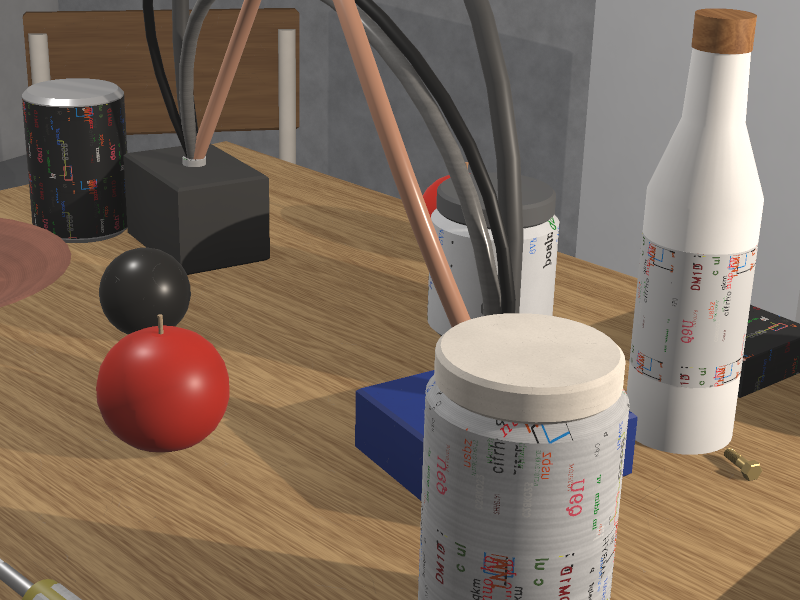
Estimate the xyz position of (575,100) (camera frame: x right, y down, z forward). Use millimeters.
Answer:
(447, -508, 3407)

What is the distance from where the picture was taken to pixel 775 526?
2.151ft

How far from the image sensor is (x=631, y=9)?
204.2 cm

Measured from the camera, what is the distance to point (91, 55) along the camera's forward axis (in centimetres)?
205.4

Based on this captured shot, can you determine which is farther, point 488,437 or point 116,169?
point 116,169

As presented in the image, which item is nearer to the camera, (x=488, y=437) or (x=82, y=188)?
(x=488, y=437)

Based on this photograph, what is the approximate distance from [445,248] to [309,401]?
13.3 cm

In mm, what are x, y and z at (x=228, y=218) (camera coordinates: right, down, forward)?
(-122, -58, 948)

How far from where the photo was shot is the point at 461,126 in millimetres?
656

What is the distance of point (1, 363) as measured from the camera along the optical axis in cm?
80.5

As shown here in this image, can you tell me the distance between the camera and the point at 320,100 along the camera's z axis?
151.14 inches

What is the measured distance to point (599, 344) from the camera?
1.690ft

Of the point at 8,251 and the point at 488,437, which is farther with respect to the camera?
the point at 8,251

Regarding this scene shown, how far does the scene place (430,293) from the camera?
0.85 metres

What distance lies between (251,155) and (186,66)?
31.1 centimetres

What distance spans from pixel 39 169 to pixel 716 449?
537mm

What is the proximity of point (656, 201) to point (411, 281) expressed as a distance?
0.29 meters

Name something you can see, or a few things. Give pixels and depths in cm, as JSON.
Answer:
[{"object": "bottle", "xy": [699, 252], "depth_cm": 67.8}, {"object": "ball", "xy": [144, 290], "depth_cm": 81.2}]
